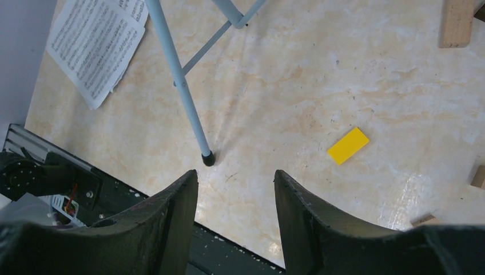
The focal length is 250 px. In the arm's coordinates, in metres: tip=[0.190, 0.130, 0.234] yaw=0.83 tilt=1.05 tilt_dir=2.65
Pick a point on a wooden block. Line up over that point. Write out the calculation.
Wooden block: at (464, 16)
Going straight down, the gripper lands at: (301, 172)
Gap right in the image ≈ 0.194 m
Gap up in the image ≈ 0.177 m
Image right, in the arm's axes = (cos(yaw), sin(yaw)) = (cos(0.83), sin(0.83)) = (0.675, 0.738)
Image up, in the arm's axes = (-sin(yaw), cos(yaw)) = (-0.738, 0.675)
Move = gap right * image right + gap up * image up = 0.194 * (0.675, 0.738) + 0.177 * (-0.738, 0.675) = (0.000, 0.263) m
Goal = tip + move = (0.190, 0.130) + (0.000, 0.263) = (0.190, 0.393) m
Distance to move = sqrt(0.000^2 + 0.263^2) = 0.263 m
Lined up before the move (within 0.02 m)? 0.263 >= 0.02, so no
